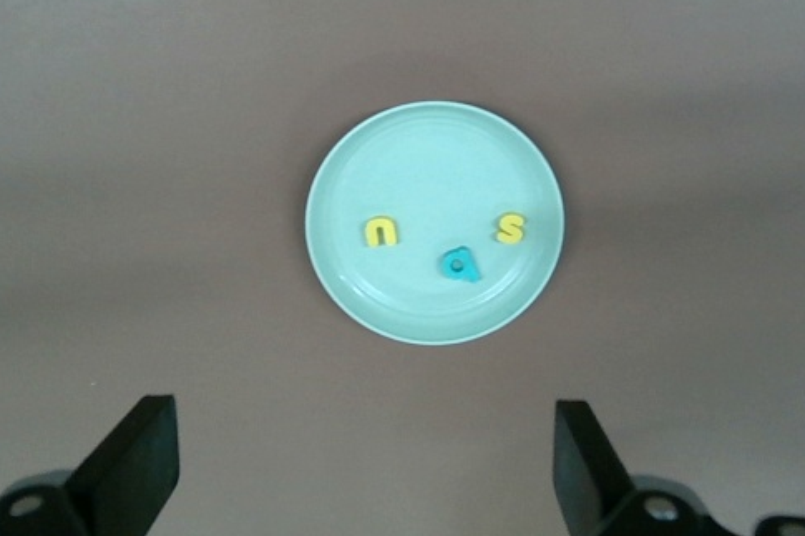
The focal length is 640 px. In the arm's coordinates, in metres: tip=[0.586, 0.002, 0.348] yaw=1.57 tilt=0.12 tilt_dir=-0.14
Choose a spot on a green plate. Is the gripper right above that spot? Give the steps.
Green plate: pixel (429, 160)
Going straight down, the gripper lands at: (402, 153)
Gap right in the image ≈ 0.021 m
Gap up in the image ≈ -0.006 m
Image right, in the arm's axes = (cos(yaw), sin(yaw)) = (cos(1.57), sin(1.57)) = (0.001, 1.000)
Image up, in the arm's axes = (-sin(yaw), cos(yaw)) = (-1.000, 0.001)
Move = gap right × image right + gap up × image up = 0.021 × (0.001, 1.000) + (-0.006) × (-1.000, 0.001) = (0.006, 0.021) m
Goal = tip + move = (0.586, 0.002) + (0.006, 0.021) = (0.592, 0.023) m
Length of the move = √(0.006² + 0.021²) = 0.022 m
Lined up (within 0.02 m)? 0.022 ≥ 0.02, so no
